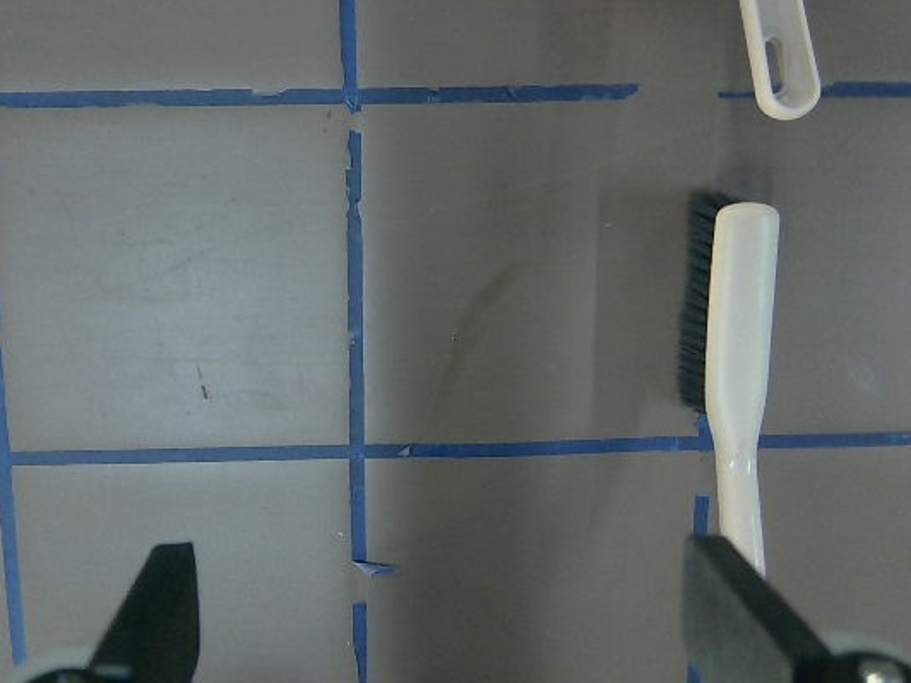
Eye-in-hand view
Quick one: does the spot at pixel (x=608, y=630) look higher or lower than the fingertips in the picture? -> The spot at pixel (x=608, y=630) is lower in the picture.
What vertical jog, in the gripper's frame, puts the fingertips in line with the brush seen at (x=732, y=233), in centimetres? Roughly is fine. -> The up/down offset of the brush seen at (x=732, y=233) from the tool axis, in the tool frame, is 5 cm up.
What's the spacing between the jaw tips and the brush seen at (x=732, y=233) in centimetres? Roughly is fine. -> Measured from the fingertips, the brush is 40 cm away.
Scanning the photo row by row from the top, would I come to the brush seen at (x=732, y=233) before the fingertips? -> Yes.
